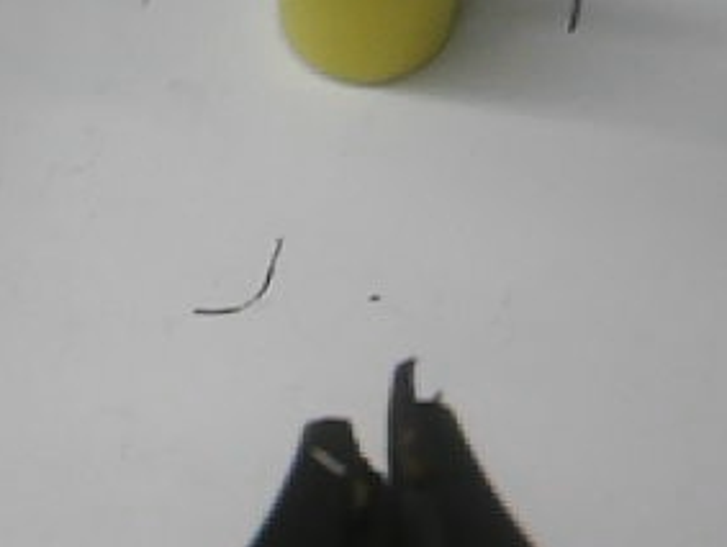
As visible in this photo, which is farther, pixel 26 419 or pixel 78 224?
pixel 78 224

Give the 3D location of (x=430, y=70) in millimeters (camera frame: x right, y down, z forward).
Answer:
(24, -71, 441)

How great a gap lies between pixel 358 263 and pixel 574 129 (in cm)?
9.1

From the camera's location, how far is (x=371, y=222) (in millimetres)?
413

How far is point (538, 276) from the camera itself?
406 mm

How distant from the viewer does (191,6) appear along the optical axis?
450mm

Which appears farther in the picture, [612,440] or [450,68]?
[450,68]

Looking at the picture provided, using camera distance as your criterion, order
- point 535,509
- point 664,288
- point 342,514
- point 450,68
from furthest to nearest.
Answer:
1. point 450,68
2. point 664,288
3. point 535,509
4. point 342,514

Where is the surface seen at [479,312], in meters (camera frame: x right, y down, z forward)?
(0.036, 0.012, 0.399)

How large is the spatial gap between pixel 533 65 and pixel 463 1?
0.121 feet

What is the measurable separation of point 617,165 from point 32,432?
0.677ft

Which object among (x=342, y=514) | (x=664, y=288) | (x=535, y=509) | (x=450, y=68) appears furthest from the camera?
(x=450, y=68)

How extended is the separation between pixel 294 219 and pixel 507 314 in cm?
7.5

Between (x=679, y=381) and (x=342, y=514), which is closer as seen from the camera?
(x=342, y=514)

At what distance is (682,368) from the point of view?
1.284ft

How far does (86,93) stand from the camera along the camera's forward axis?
0.431 metres

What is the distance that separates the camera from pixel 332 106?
0.432 meters

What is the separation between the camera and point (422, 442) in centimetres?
10.8

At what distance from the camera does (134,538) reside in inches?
14.31

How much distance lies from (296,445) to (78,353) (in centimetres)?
7.3

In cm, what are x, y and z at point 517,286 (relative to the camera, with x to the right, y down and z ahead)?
(4.9, 0.4, 40.3)

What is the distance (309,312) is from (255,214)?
0.039 metres

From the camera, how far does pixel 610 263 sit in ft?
1.338
